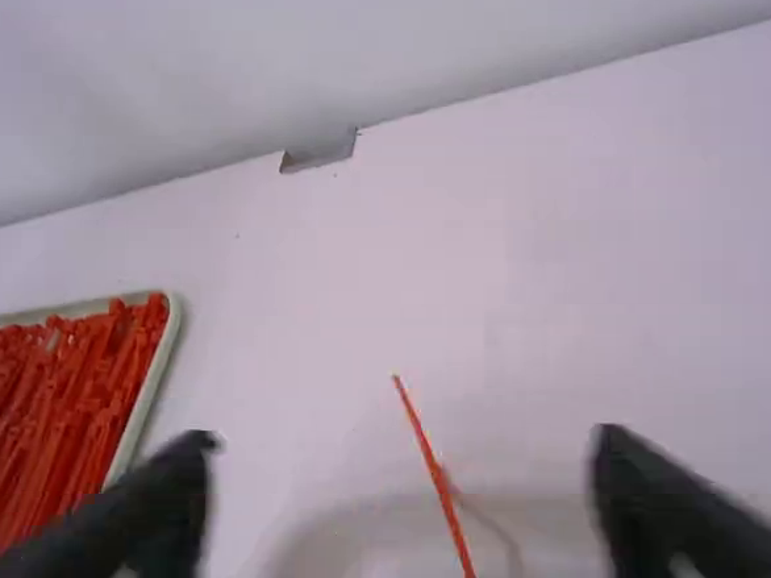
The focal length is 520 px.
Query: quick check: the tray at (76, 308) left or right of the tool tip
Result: Left for the tray at (76, 308).
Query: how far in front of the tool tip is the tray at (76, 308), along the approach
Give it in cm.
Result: Roughly 26 cm.
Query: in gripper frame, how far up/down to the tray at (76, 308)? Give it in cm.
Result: Shift 12 cm down.
